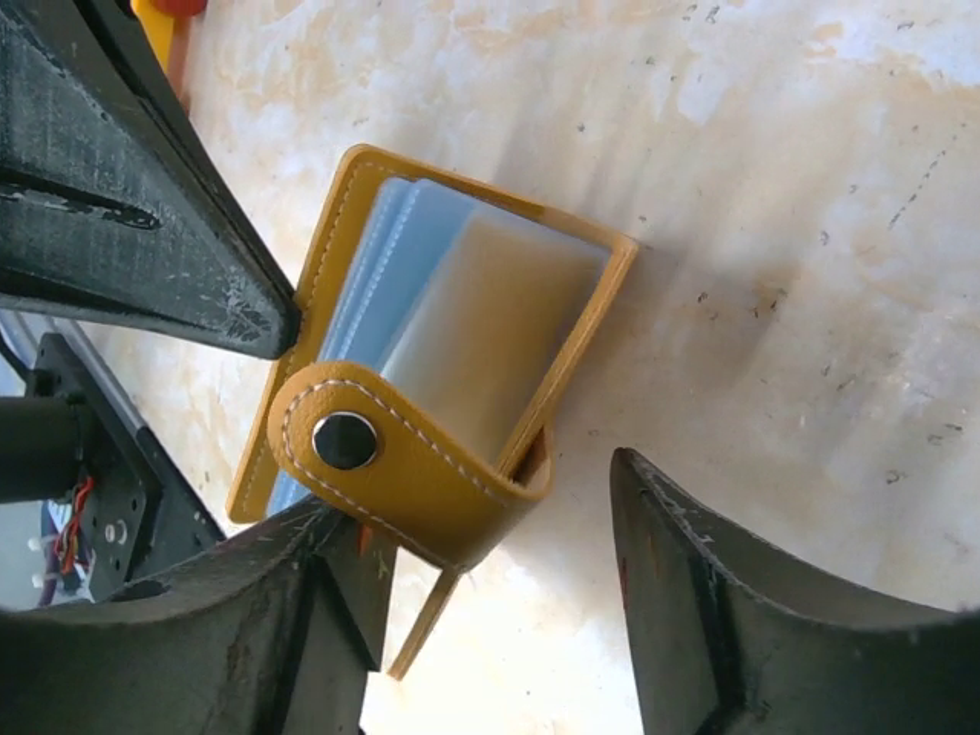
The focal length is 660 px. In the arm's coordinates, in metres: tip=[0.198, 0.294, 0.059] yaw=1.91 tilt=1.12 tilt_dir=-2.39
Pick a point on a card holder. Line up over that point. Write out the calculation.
Card holder: pixel (458, 284)
Spot straight below the gripper: (607, 460)
Gap right in the image ≈ 0.002 m
Gap up in the image ≈ 0.038 m
Image right, in the arm's axes = (cos(yaw), sin(yaw)) = (cos(1.91), sin(1.91)) = (-0.333, 0.943)
Image up, in the arm's axes = (-sin(yaw), cos(yaw)) = (-0.943, -0.333)
Move = gap right × image right + gap up × image up = 0.002 × (-0.333, 0.943) + 0.038 × (-0.943, -0.333) = (-0.036, -0.011) m
New position = tip + move = (0.198, 0.294) + (-0.036, -0.011) = (0.162, 0.283) m
Length of the move = √((-0.036)² + (-0.011)²) = 0.038 m
Lined up already (within 0.02 m)? 0.038 ≥ 0.02, so no
